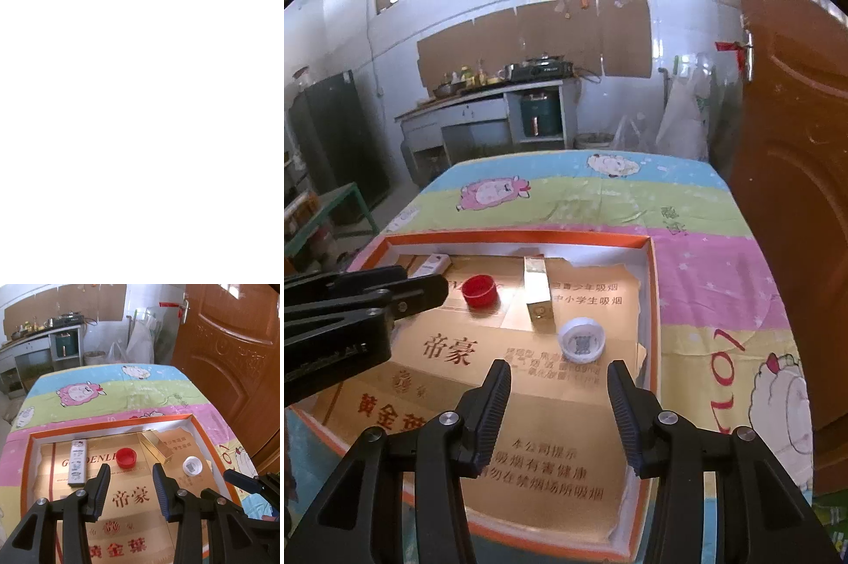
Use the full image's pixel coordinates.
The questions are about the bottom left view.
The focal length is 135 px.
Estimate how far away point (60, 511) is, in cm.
6.1
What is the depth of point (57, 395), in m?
0.302
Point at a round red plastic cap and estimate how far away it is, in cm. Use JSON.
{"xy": [126, 458], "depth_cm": 19.6}
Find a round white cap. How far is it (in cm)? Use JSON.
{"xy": [192, 465], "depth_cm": 18.7}
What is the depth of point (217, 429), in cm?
27.5
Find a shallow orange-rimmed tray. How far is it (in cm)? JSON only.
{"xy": [110, 424], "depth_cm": 21.3}
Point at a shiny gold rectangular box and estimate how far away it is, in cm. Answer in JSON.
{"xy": [157, 447], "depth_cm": 20.0}
